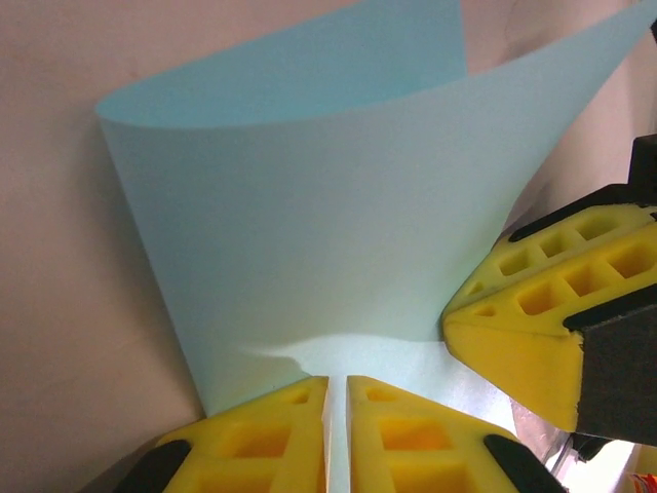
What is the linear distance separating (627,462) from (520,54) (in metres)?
0.680

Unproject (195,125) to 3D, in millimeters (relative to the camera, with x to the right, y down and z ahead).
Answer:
(-21, -19, 62)

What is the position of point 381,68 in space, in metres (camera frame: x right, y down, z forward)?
(0.011, -0.038, 0.086)

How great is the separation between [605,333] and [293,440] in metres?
0.074

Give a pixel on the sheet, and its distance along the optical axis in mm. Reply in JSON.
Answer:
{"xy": [329, 205], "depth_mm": 84}

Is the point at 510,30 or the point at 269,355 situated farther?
the point at 510,30

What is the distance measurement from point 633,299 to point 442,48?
0.073 meters

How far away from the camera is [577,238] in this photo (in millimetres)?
115

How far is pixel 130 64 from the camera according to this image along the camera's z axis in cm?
5.4

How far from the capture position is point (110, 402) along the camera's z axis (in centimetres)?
6.2

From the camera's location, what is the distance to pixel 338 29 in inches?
3.01

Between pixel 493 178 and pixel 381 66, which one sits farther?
pixel 493 178

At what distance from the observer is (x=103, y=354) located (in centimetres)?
6.0

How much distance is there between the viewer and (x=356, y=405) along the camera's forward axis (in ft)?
0.245

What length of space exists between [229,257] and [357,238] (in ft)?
0.107

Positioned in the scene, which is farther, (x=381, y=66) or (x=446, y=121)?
(x=446, y=121)

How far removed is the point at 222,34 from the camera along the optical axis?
6.2 cm

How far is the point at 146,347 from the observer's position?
6.4cm
